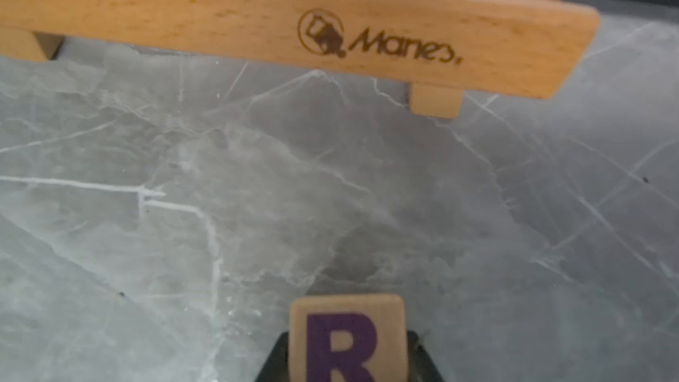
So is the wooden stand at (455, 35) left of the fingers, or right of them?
right
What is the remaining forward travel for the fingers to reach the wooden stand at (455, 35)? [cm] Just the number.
1.1
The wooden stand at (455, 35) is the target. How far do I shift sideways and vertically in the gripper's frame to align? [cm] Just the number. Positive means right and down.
2.4, -8.1
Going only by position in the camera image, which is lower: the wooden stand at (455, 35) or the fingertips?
the fingertips
